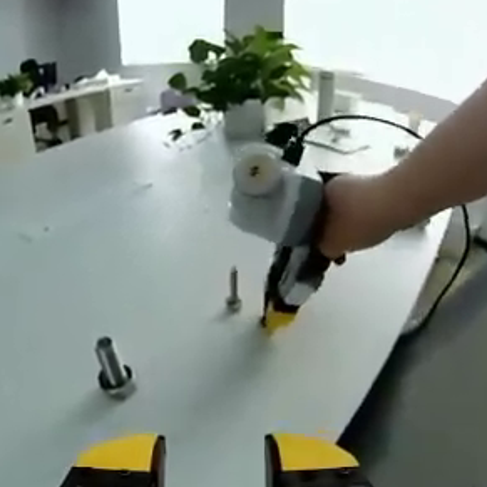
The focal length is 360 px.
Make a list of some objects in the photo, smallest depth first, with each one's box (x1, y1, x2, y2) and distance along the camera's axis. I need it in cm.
- silver metal bolt: [95, 336, 136, 398]; 31.1 cm
- green potted plant: [167, 25, 310, 139]; 87.2 cm

